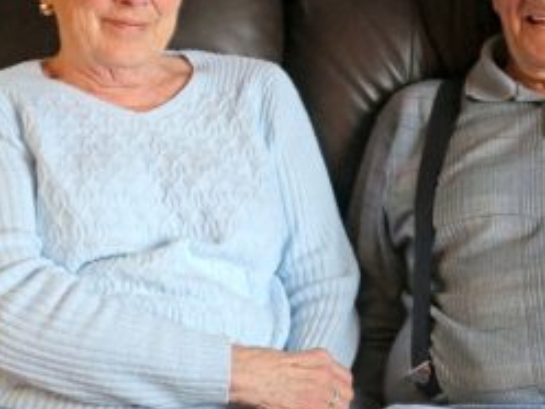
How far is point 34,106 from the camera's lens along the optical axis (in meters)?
1.56

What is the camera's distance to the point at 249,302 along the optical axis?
155cm

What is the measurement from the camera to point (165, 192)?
60.7 inches

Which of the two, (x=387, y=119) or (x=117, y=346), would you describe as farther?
(x=387, y=119)

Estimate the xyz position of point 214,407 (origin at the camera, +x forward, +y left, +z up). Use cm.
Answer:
(149, 6, -22)

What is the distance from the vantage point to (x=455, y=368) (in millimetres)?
1524

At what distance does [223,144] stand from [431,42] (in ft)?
1.25

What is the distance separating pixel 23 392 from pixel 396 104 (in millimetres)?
582

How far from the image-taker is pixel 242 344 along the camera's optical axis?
1.51 meters

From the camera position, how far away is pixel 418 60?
1.80 m

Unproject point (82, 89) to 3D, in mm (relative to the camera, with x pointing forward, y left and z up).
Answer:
(1601, 217, 133)

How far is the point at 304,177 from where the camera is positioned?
1603mm

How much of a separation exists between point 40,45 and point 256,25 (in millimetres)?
280

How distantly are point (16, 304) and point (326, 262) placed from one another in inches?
14.1

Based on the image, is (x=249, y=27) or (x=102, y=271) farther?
(x=249, y=27)

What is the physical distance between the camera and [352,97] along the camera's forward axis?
1787mm

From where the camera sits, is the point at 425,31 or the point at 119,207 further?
the point at 425,31

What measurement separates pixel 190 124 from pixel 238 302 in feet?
0.70

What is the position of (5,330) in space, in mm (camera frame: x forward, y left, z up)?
(1443, 273, -130)

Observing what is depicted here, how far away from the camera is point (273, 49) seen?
183 centimetres

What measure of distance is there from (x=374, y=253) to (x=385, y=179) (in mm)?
93
